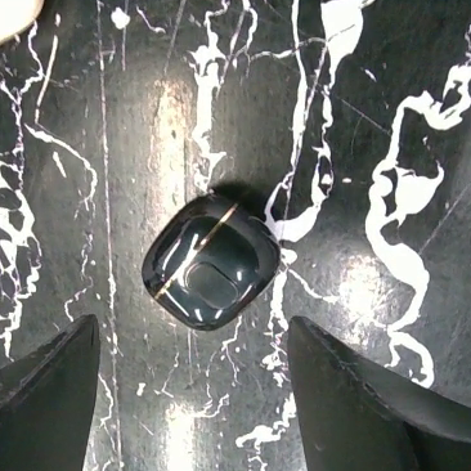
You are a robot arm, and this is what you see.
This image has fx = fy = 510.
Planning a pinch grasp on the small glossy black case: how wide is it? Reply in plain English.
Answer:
Edge to edge, the small glossy black case spans 0.052 metres.
